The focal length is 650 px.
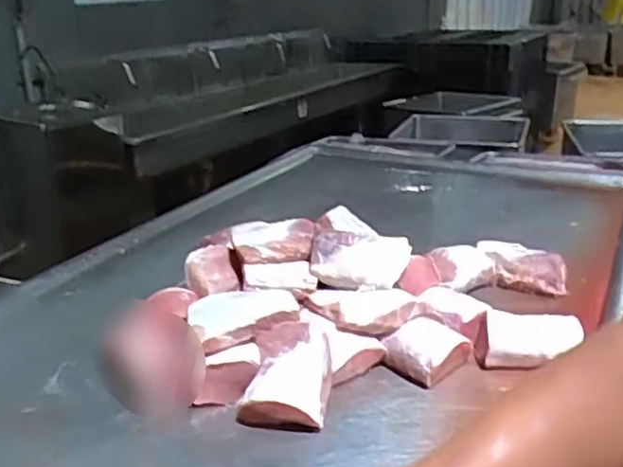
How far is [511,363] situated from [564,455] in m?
0.722

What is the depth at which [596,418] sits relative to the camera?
1.226 feet

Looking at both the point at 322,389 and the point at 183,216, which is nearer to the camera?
the point at 322,389

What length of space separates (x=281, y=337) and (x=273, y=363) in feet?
0.145

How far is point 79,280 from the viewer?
1.467 metres

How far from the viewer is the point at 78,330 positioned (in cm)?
144.1

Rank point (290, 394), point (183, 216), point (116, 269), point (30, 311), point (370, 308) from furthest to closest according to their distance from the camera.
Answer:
1. point (183, 216)
2. point (116, 269)
3. point (30, 311)
4. point (370, 308)
5. point (290, 394)

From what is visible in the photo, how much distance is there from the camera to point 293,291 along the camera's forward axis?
44.99 inches

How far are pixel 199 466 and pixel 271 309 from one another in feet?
0.988

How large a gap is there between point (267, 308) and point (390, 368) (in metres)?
0.228

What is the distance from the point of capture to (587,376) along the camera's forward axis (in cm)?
39.3

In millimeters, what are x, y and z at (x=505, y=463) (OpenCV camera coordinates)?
(107, 128, 361)

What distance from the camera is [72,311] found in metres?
1.434

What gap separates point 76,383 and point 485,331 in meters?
0.689

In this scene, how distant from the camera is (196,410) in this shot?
99.7 cm

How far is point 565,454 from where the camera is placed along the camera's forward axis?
0.365 meters

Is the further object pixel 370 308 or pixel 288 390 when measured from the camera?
pixel 370 308

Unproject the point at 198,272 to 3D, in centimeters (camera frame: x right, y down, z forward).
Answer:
(-20.1, 6.9, 116.2)

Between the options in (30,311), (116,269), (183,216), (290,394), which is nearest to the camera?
(290,394)

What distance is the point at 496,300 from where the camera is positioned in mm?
1309

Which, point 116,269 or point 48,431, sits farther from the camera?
point 116,269

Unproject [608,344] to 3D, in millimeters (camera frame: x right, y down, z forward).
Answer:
(183, 68, 403)

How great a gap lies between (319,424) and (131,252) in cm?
87.2
